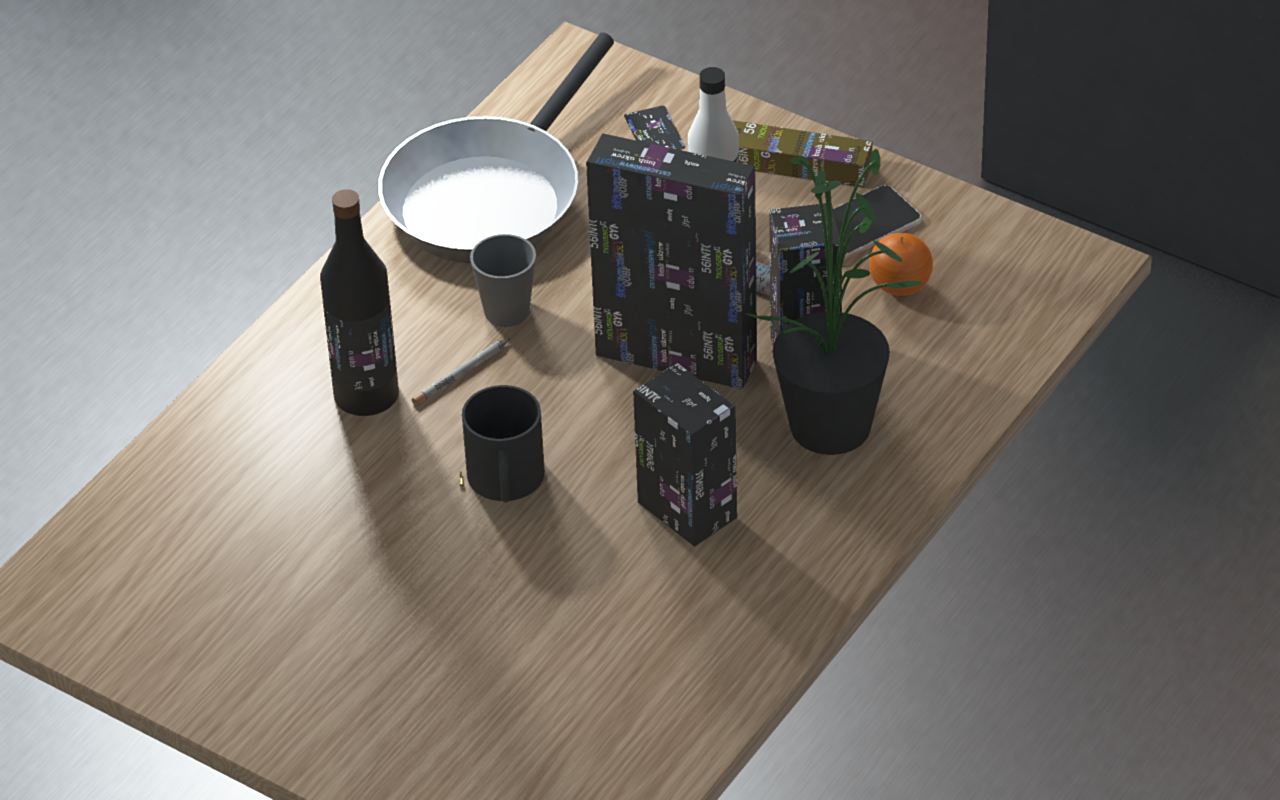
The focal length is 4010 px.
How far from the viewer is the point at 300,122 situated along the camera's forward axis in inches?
249.20

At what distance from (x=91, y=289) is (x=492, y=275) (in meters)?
1.501

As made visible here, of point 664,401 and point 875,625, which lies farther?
point 875,625

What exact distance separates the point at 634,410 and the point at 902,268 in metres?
0.453

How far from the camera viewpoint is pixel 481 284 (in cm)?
466.2

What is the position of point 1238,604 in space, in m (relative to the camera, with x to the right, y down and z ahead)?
(0.827, 0.283, 5.545)

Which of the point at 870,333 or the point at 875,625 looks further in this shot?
the point at 875,625

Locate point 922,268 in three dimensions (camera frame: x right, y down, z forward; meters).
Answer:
(0.330, -0.154, 4.684)

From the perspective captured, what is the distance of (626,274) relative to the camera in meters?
4.556

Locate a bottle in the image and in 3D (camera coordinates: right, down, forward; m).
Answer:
[358,316], at (-0.316, -0.094, 4.497)

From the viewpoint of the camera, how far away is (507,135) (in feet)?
16.096

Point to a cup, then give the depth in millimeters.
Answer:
(504, 277), 4637 millimeters

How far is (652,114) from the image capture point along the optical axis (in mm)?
4970

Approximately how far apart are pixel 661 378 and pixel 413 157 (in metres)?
0.643

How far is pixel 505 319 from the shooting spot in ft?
15.405

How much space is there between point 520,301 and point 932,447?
20.38 inches

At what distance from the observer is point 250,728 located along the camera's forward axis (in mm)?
4275

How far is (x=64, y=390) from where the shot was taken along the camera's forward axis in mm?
5913

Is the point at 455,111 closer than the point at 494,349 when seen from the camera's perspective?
No
